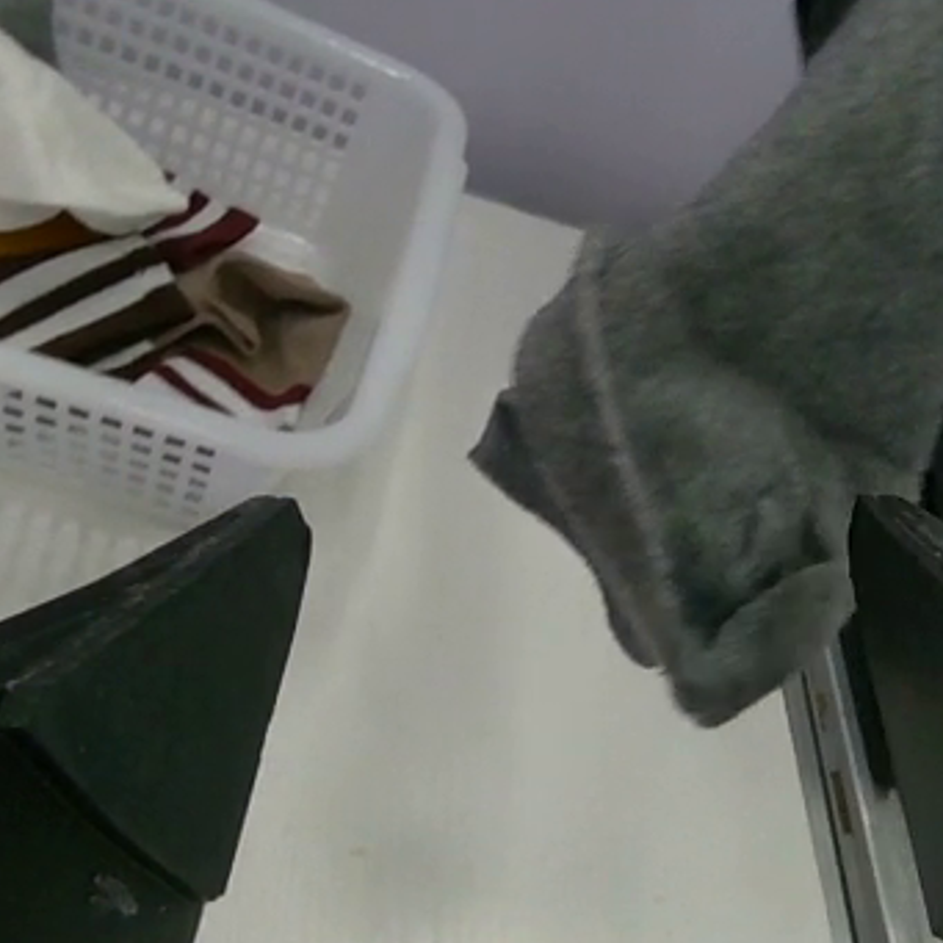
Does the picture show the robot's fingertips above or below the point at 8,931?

above

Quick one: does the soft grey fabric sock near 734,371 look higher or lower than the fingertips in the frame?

higher

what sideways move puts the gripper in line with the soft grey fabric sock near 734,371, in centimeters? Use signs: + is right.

+2.2

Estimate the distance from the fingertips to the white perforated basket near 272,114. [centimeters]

44.7

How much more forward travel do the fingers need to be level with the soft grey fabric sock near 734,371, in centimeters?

1.4

